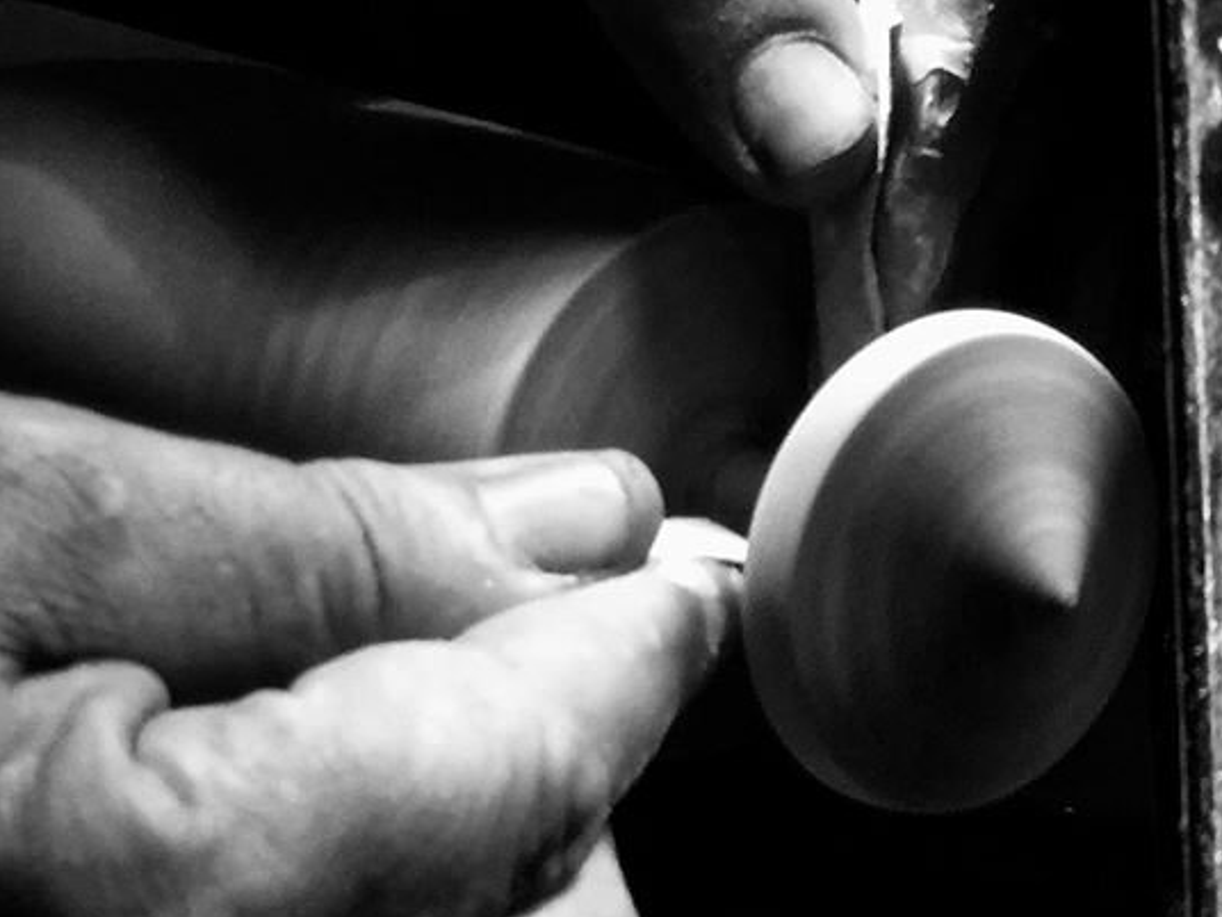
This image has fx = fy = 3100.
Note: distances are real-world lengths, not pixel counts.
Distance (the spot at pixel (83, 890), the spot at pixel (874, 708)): 0.09m
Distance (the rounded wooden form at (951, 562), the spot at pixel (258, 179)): 0.09m
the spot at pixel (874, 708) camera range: 0.31m
